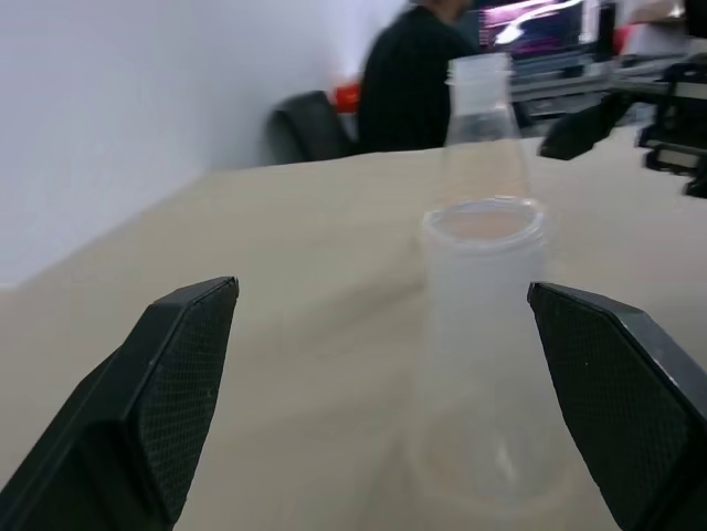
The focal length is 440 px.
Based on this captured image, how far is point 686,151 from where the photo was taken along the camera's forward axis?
216mm

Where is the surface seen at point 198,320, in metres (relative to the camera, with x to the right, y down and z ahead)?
(-0.027, 0.009, 0.076)

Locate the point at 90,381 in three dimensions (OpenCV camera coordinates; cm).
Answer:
(-3.7, 1.6, 6.0)

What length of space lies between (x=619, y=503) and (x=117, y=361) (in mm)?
80

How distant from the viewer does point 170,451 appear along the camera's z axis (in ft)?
0.212

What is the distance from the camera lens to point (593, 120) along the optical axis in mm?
241

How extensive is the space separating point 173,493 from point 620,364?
7.3cm

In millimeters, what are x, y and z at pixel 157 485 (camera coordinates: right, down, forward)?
(-28, 31, 61)

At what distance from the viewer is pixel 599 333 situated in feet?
0.244

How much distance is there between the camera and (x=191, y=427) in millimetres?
72

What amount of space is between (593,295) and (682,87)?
188 mm

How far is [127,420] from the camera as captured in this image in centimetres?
5.5

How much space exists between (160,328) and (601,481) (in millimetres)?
78

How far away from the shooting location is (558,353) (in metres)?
0.089

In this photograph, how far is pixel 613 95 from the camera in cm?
23.5

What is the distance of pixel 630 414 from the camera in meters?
0.066

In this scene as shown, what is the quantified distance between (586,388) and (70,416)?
3.23 inches
